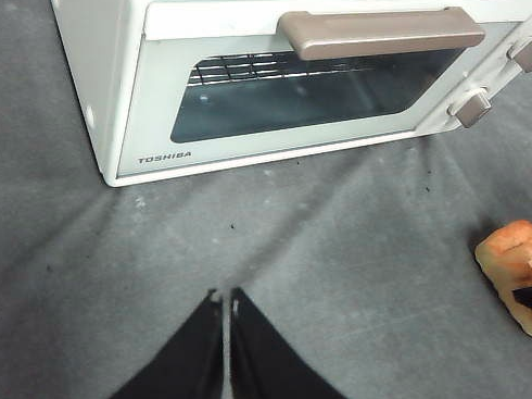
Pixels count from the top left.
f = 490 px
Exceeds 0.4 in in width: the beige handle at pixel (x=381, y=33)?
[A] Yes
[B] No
A
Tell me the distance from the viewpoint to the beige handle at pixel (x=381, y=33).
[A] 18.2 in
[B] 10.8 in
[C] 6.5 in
B
